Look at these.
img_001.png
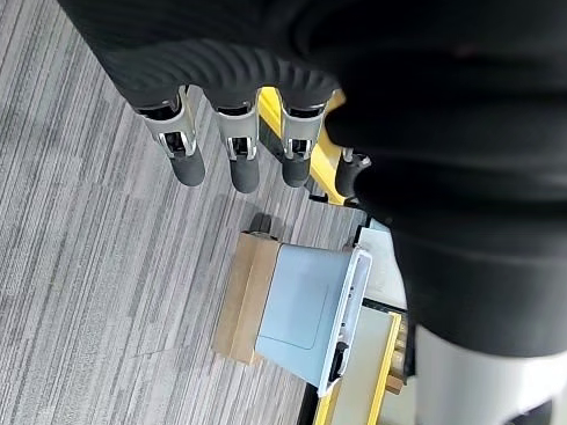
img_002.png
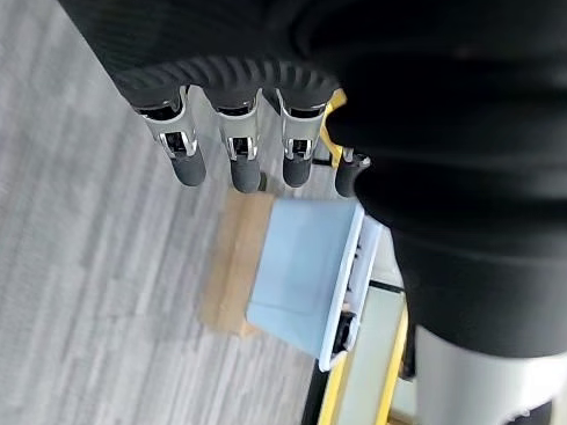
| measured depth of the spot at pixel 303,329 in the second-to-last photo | 999 millimeters |
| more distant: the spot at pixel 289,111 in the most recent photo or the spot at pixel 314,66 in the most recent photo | the spot at pixel 289,111 in the most recent photo |
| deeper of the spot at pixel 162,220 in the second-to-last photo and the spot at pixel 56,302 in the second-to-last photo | the spot at pixel 162,220 in the second-to-last photo |
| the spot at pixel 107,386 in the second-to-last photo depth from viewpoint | 750 millimeters |
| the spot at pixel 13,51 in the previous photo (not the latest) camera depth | 506 millimeters |
